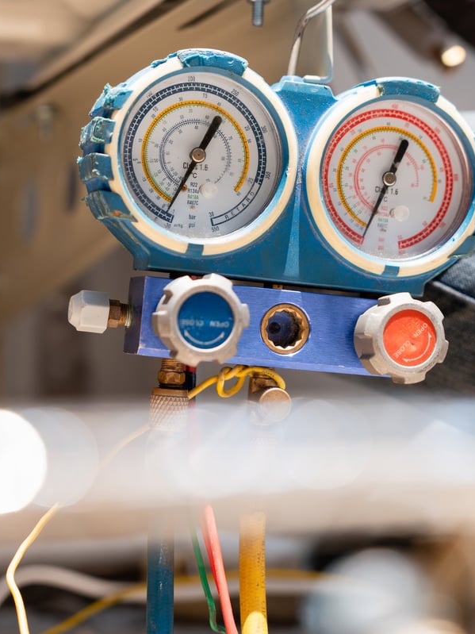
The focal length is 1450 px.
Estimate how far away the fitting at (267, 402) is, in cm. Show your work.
Edge pixels: (267, 374), (267, 424)
True size ≈ 2.3 cm
Size in the image = 424 − 374 = 50 px
Depth = focal length × true size ÷ size in the image = 1450 × 2.3 ÷ 50 = 66.7 cm
